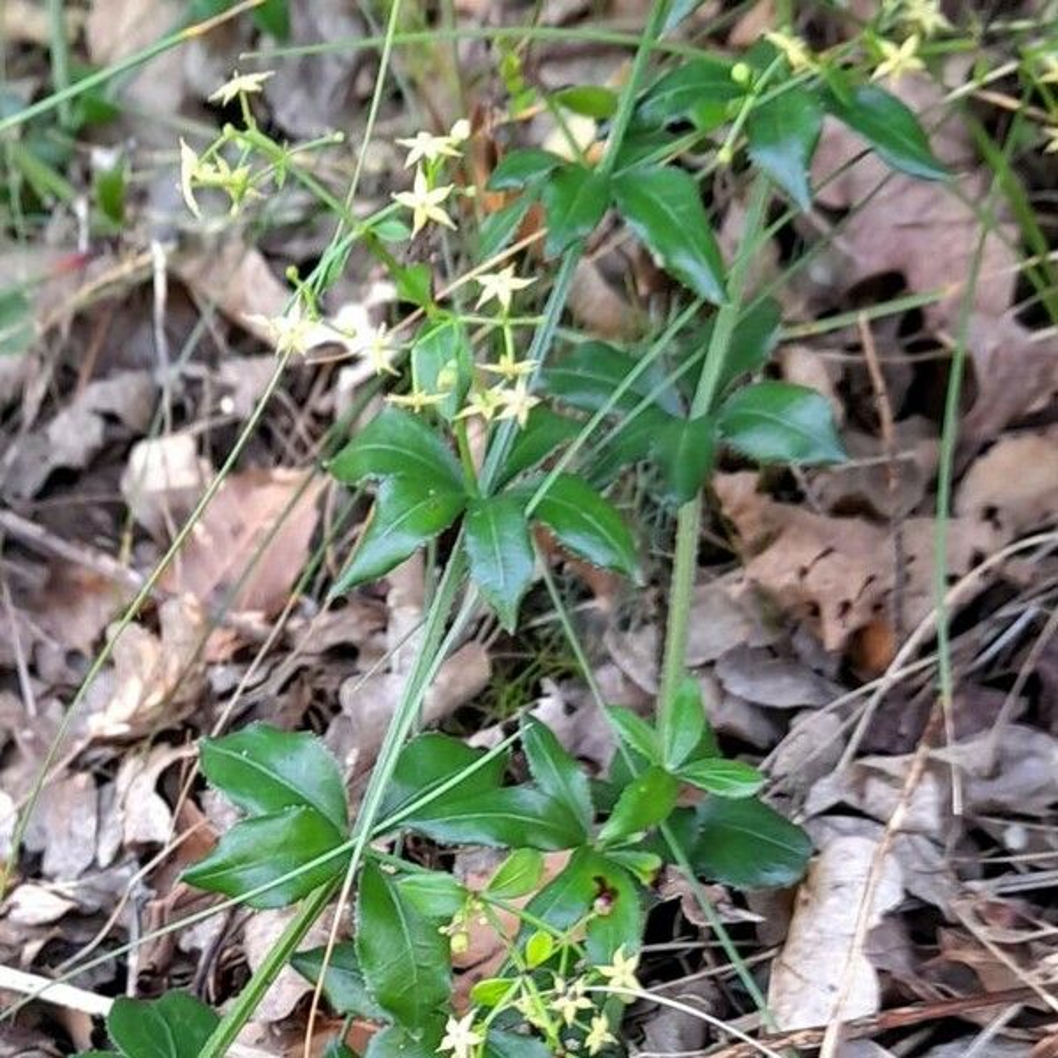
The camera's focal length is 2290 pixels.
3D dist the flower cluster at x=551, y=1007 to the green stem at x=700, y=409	3.8 inches
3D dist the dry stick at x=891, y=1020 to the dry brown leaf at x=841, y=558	3.5 inches
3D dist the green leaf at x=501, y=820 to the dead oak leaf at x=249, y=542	5.2 inches
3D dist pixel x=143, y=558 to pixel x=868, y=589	5.5 inches
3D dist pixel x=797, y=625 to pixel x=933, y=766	1.5 inches
